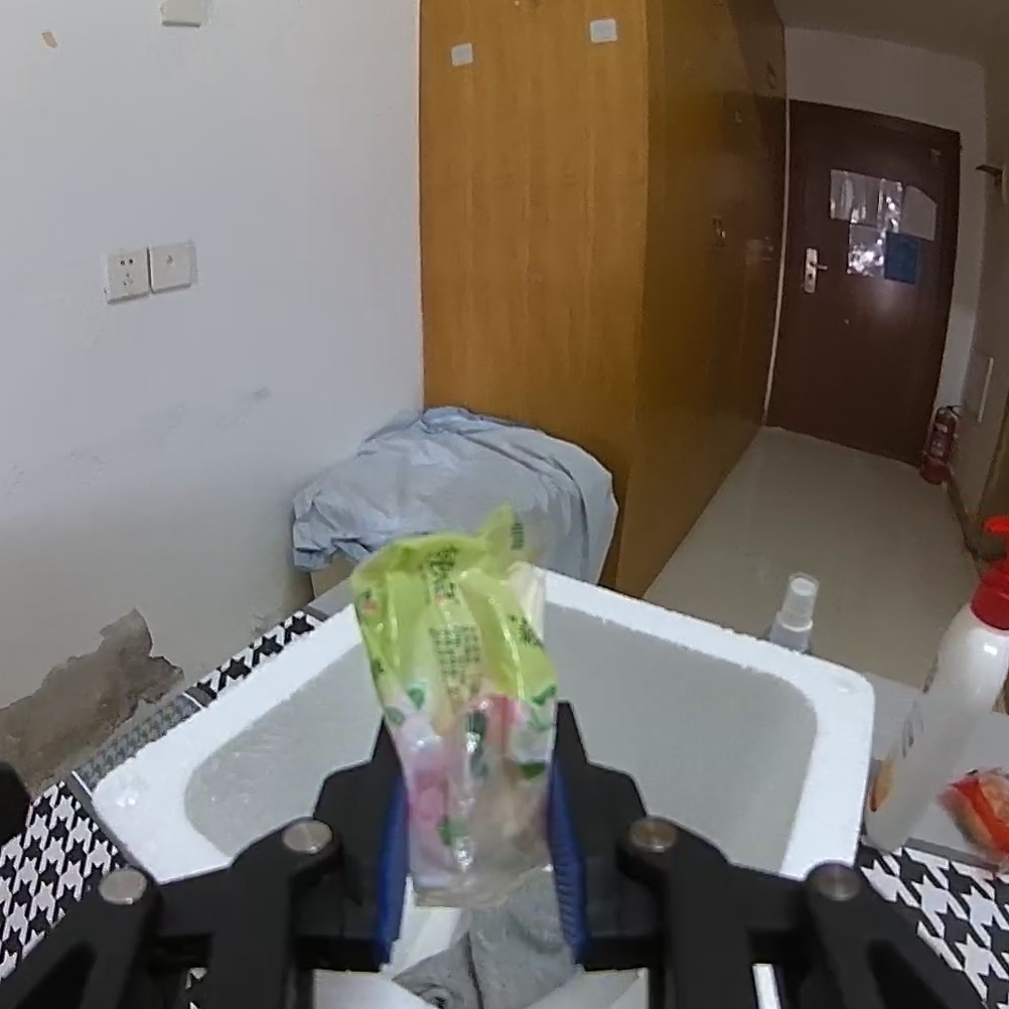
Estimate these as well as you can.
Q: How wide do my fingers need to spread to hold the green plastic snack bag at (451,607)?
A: 30mm
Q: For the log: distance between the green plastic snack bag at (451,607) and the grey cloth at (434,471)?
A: 1256mm
